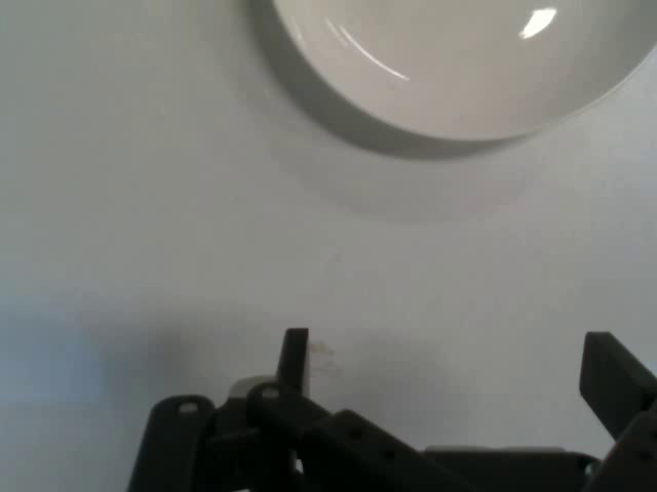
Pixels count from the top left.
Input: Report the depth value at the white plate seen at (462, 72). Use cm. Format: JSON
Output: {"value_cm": 28.0}
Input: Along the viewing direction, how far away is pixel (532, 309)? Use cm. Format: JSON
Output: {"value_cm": 29.5}
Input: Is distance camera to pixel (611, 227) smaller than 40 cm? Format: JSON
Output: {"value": true}
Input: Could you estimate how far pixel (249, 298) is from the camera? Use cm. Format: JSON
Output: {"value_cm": 29.8}
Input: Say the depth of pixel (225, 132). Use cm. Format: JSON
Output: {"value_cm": 29.4}
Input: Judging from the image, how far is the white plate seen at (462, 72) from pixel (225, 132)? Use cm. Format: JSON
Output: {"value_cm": 11.2}
